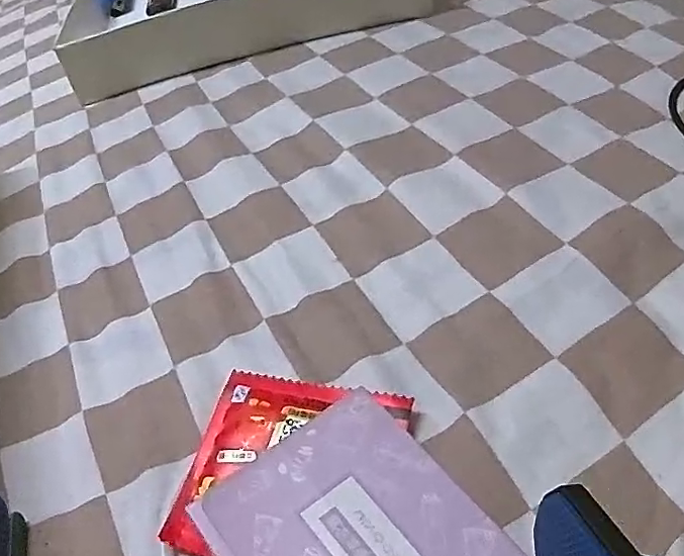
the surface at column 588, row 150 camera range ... 0.27 metres.
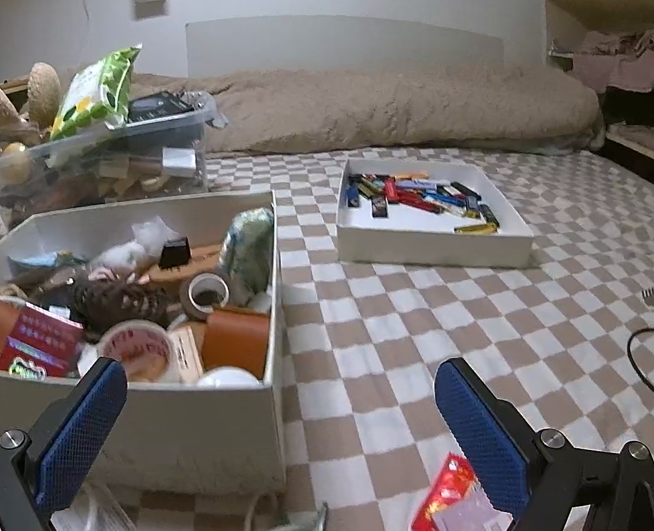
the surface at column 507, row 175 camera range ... 0.77 metres.
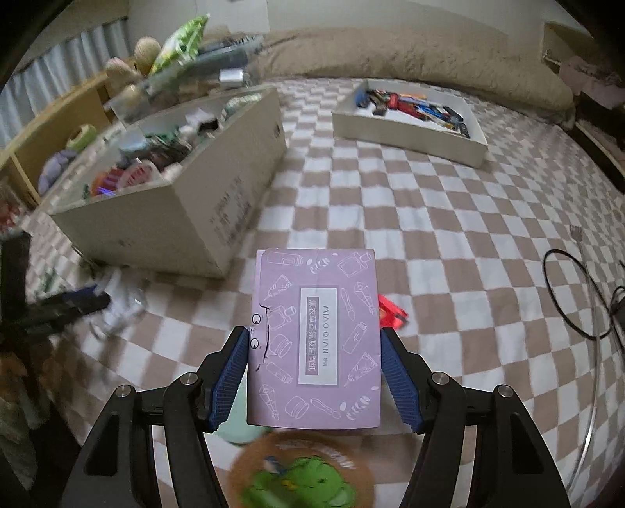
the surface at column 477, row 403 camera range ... 0.06 metres.
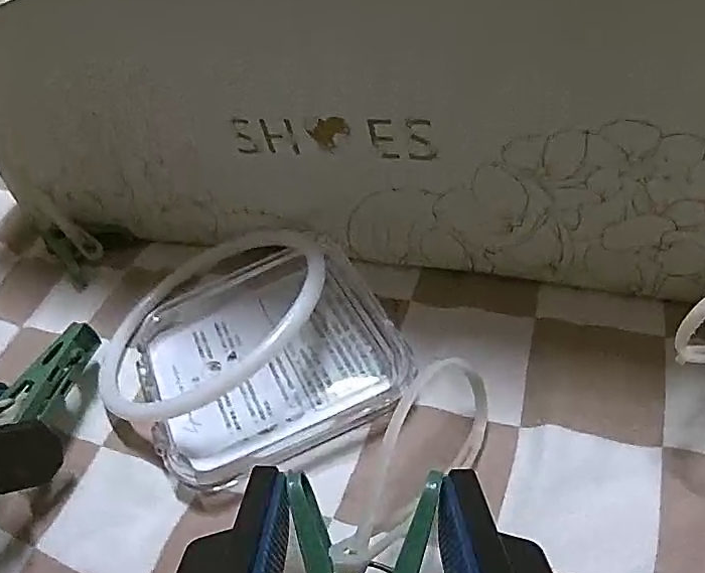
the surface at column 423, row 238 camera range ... 0.19 metres.
